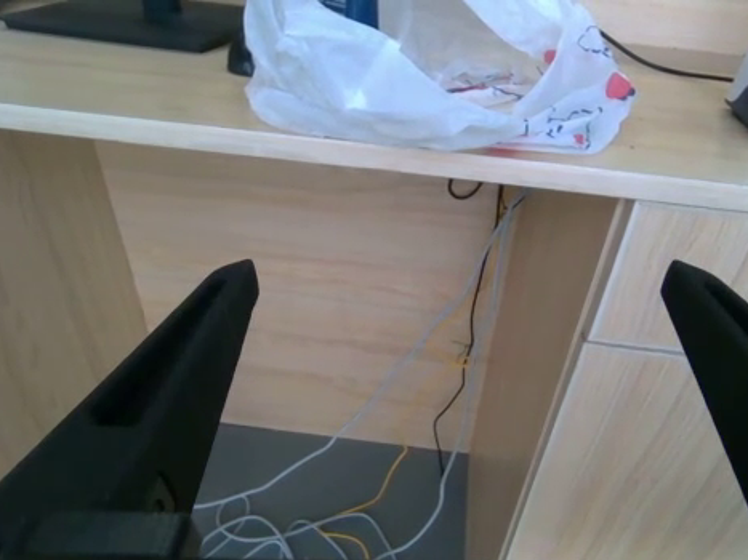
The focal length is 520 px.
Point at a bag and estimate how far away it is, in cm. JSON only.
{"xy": [478, 72], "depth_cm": 49.6}
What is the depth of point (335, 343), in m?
1.107
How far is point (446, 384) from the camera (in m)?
1.135
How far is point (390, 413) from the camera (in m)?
1.214
